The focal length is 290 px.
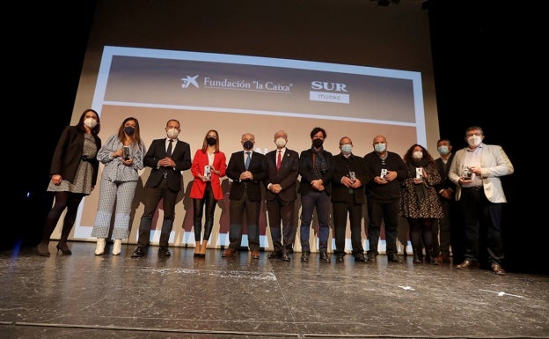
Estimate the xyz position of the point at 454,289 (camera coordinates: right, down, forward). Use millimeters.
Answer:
(1315, 874, 2148)

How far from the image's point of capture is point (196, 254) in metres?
3.24

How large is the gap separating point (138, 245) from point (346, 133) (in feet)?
10.6

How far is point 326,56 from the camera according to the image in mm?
4891

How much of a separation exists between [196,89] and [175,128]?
4.35ft

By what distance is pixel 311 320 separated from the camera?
137 centimetres

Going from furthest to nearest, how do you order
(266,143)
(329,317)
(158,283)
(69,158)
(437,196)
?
(266,143) > (437,196) > (69,158) > (158,283) > (329,317)

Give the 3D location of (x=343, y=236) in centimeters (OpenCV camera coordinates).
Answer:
(84, 82, 360)

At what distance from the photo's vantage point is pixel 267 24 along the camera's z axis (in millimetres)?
4918

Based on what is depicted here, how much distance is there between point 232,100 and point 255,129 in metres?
0.58

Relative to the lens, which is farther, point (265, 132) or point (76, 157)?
point (265, 132)

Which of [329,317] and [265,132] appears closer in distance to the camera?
[329,317]

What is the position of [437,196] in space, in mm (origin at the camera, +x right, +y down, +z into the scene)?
(2006, 335, 3613)

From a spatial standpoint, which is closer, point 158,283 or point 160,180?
point 158,283

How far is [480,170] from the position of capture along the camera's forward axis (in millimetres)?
3191

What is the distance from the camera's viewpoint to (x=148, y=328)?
1173 mm

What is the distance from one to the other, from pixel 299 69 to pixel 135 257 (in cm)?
358

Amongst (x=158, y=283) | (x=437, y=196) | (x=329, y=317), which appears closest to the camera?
(x=329, y=317)

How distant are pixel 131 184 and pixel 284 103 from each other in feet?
8.27

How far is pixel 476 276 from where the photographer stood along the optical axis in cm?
276

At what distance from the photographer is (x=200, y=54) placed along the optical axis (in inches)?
185

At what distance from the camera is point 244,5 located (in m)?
4.95

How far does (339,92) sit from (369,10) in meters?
1.72
